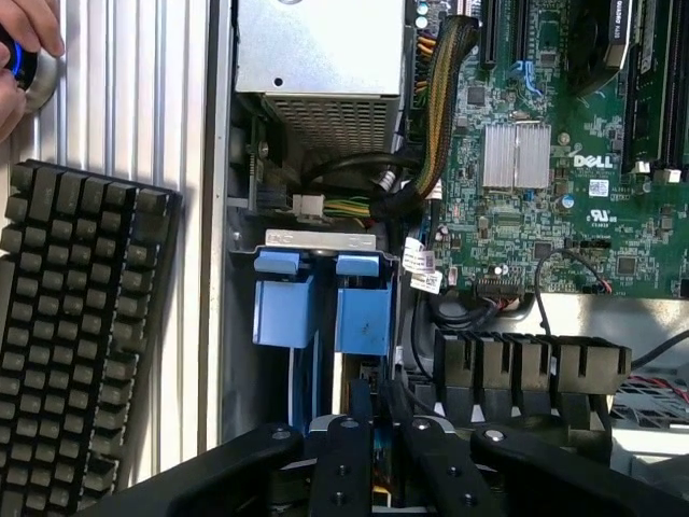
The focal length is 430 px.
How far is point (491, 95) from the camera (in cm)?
29.6
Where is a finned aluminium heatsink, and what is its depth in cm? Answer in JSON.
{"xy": [515, 148], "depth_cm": 28.9}
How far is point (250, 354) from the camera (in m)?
0.19
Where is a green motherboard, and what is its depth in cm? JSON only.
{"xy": [618, 220], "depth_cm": 29.4}
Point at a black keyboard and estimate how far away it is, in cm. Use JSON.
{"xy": [87, 241], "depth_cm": 31.2}
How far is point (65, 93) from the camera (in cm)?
34.1
